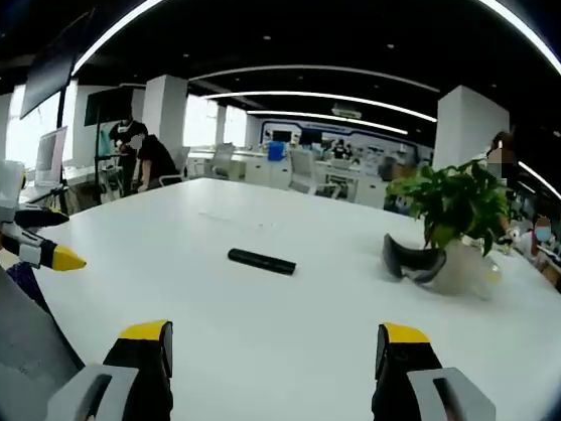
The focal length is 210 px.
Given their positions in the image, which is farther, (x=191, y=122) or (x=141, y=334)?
(x=191, y=122)

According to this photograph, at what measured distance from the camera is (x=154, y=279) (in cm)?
33.7

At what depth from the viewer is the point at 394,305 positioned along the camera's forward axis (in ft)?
1.108

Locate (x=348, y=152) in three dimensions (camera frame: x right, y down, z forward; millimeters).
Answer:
(1671, -1423, 4867)

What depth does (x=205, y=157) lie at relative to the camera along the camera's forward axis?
303.0 cm

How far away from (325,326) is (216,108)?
5.572 meters

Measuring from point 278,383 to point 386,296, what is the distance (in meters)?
0.281

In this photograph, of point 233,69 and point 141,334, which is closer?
point 141,334

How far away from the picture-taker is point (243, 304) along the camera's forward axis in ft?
1.046

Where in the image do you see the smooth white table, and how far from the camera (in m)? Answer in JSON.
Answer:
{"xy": [281, 316], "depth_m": 0.303}

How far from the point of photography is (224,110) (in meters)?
4.827

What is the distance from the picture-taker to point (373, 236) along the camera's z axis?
671 millimetres

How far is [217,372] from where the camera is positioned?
19.1 cm

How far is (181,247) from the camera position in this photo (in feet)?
1.535

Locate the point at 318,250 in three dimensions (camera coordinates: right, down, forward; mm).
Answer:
(99, 102, 537)

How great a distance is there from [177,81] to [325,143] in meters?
3.660

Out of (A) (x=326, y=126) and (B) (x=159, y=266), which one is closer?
(B) (x=159, y=266)

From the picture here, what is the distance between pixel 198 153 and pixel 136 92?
98.30 inches
